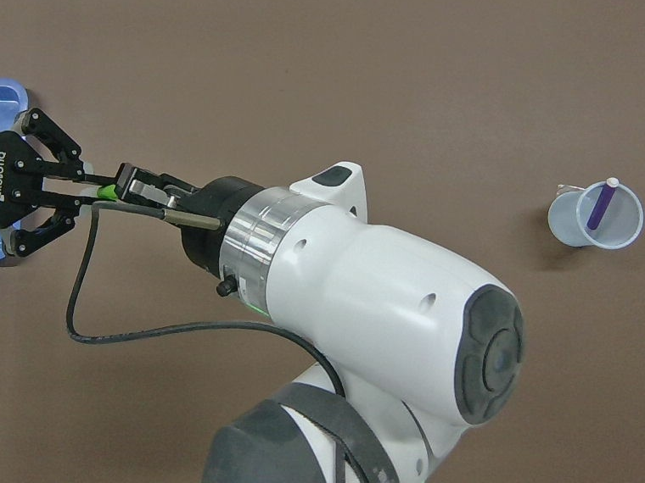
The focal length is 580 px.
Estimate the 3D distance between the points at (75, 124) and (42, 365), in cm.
35.6
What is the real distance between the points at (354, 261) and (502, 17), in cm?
74.4
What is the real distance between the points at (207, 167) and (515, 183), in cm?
47.1
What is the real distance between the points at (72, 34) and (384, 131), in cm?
51.1
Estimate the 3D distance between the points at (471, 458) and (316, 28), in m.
0.679
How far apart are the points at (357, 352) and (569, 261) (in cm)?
67.4
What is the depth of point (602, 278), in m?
0.863
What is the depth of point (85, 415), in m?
0.824
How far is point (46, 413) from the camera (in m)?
0.824
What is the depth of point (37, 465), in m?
0.816
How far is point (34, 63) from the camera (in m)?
0.896
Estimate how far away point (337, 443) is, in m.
0.315
